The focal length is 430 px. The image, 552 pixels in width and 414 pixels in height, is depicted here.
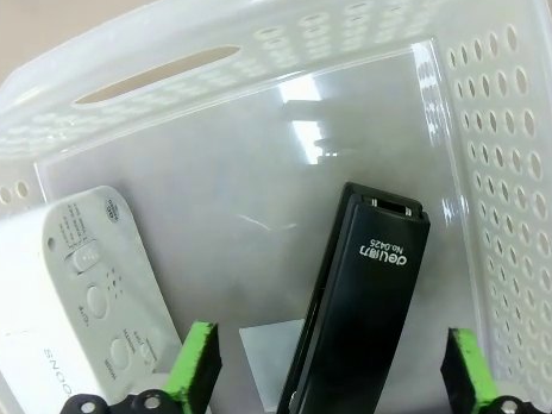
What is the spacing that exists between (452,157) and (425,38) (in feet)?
0.156

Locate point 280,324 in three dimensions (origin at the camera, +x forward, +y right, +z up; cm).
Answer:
(18.8, 0.2, -5.2)

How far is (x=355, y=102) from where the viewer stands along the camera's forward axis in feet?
0.538

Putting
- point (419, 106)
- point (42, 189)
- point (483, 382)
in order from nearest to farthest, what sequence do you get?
point (483, 382) → point (419, 106) → point (42, 189)

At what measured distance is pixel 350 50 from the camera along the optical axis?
0.149 m

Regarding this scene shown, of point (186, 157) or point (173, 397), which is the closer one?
point (173, 397)

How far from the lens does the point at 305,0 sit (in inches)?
3.74

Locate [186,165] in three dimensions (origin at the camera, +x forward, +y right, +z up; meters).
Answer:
(0.183, -0.039, 0.018)

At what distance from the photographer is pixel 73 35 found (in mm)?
182

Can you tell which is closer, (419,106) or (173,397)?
(173,397)

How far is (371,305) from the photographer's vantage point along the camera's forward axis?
137 mm

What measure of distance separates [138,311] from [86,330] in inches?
1.49

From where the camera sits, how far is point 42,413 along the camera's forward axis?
0.133 m

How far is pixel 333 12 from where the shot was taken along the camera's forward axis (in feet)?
0.349

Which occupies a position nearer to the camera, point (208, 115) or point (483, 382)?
point (483, 382)

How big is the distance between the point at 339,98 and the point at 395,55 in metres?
0.028

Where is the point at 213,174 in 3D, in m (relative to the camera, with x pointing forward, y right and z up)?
(0.181, -0.026, 0.014)

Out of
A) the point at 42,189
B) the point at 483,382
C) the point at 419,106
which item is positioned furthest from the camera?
the point at 42,189

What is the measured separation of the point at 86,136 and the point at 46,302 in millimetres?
84

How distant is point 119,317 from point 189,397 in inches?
2.35

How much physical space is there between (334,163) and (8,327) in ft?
0.450

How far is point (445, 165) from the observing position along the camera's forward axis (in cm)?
16.1

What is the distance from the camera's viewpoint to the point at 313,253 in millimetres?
178
